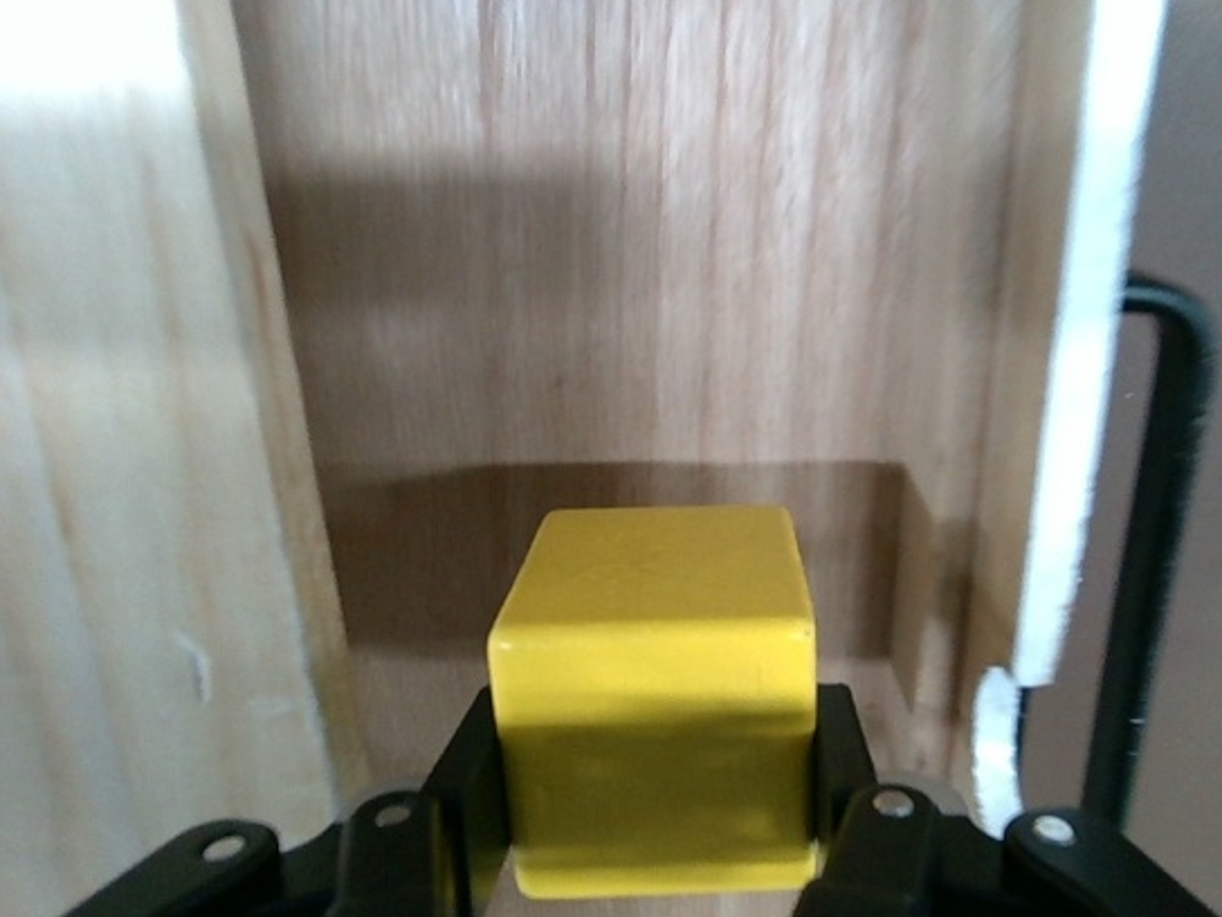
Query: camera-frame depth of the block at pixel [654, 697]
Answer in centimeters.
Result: 13.2 cm
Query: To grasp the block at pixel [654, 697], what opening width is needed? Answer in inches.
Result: 2.0 in
